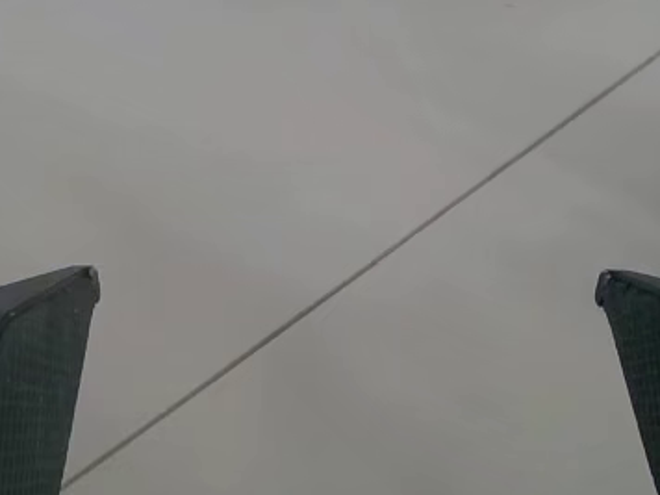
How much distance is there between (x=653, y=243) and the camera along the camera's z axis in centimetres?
25.6

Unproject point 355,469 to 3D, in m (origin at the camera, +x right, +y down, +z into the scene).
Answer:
(0.006, 0.059, 0.193)

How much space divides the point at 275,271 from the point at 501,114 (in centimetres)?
13.5

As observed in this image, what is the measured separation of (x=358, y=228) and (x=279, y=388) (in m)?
0.08

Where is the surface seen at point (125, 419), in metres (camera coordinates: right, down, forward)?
(-0.059, 0.050, 0.208)

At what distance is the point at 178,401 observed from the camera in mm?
212

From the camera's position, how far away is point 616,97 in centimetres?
33.0

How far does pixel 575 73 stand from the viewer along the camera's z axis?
347 mm

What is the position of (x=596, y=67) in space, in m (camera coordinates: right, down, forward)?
(0.125, -0.085, 0.351)

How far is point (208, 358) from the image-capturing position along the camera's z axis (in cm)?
22.4

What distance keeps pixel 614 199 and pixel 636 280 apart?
19.1 centimetres

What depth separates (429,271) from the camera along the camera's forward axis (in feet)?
0.82

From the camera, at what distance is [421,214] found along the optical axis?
0.27m

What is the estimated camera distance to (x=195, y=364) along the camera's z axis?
0.22 m

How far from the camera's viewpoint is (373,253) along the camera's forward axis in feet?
0.85
